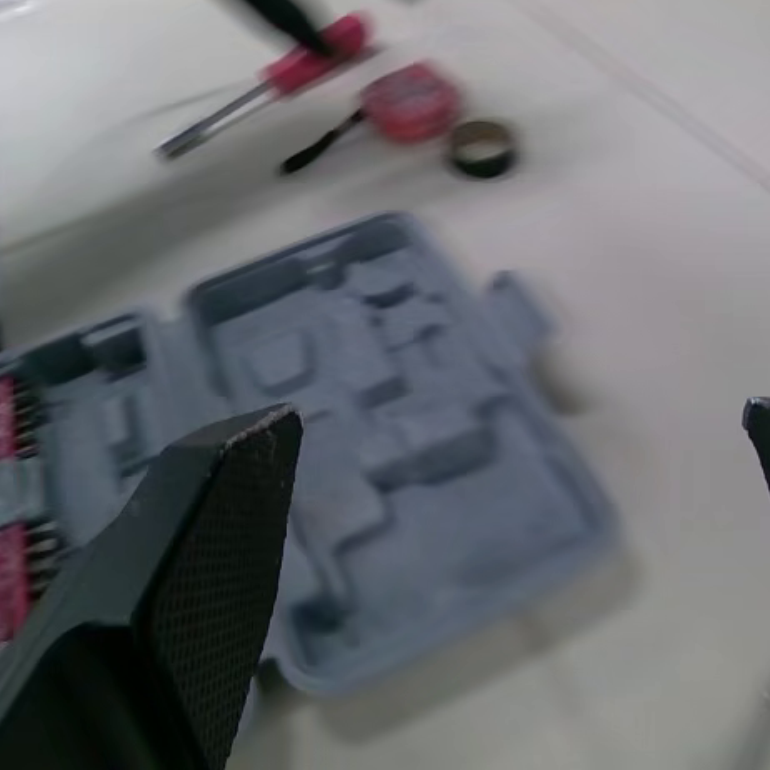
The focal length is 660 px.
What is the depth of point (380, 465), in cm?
24.7
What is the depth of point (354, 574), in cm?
22.8
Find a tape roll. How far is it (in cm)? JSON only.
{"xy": [484, 149], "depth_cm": 38.0}
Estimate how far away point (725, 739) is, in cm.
19.3
